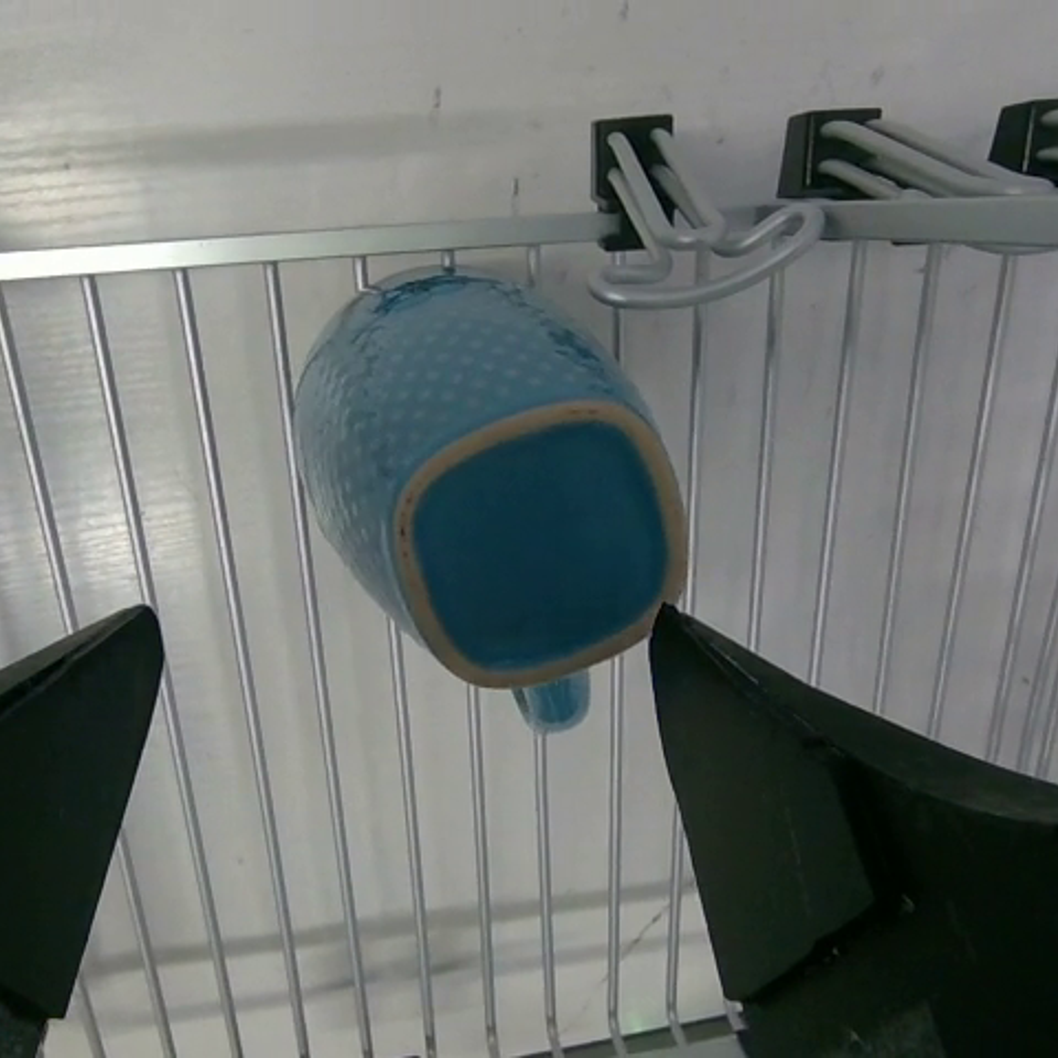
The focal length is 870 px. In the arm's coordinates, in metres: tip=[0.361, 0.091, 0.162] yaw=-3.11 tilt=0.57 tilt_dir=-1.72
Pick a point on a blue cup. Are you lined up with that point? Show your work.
Blue cup: at (490, 483)
Spot straight below the gripper: (400, 629)
Offset right in the image: about 0.016 m
Offset up in the image: about 0.026 m
Image right, in the arm's axes = (cos(yaw), sin(yaw)) = (cos(-3.11), sin(-3.11)) = (-1.000, -0.032)
Image up, in the arm's axes = (-sin(yaw), cos(yaw)) = (0.032, -1.000)
Move = offset right * image right + offset up * image up = 0.016 * (-1.000, -0.032) + 0.026 * (0.032, -1.000) = (-0.015, -0.027) m
New position = tip + move = (0.361, 0.091) + (-0.015, -0.027) = (0.346, 0.064) m
Length of the move = sqrt((-0.015)^2 + (-0.027)^2) = 0.031 m
Lined up (within 0.02 m)? 0.031 >= 0.02, so no
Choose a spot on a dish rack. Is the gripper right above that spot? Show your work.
Dish rack: at (362, 869)
Spot straight below the gripper: (400, 629)
Offset right in the image: about -0.008 m
Offset up in the image: about -0.178 m
Image right, in the arm's axes = (cos(yaw), sin(yaw)) = (cos(-3.11), sin(-3.11)) = (-1.000, -0.032)
Image up, in the arm's axes = (-sin(yaw), cos(yaw)) = (0.032, -1.000)
Move = offset right * image right + offset up * image up = -0.008 * (-1.000, -0.032) + (-0.178) * (0.032, -1.000) = (0.002, 0.178) m
New position = tip + move = (0.361, 0.091) + (0.002, 0.178) = (0.363, 0.269) m
Length of the move = sqrt(0.002^2 + 0.178^2) = 0.178 m
Lined up (within 0.02 m)? 0.178 >= 0.02, so no
